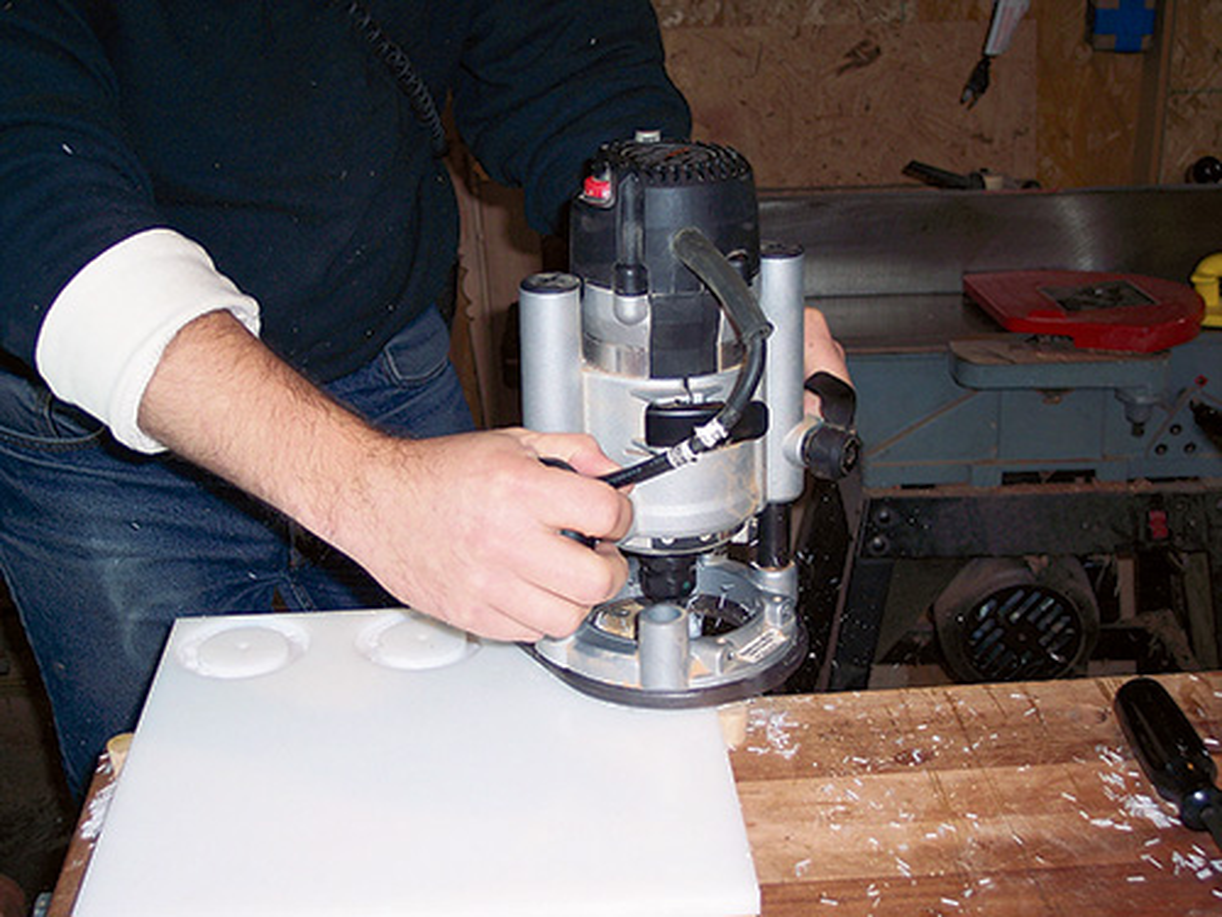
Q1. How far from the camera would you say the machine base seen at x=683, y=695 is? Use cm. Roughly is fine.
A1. 102

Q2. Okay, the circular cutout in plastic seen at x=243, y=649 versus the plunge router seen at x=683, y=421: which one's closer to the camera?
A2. plunge router

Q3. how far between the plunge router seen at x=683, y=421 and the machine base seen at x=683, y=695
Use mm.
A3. 163

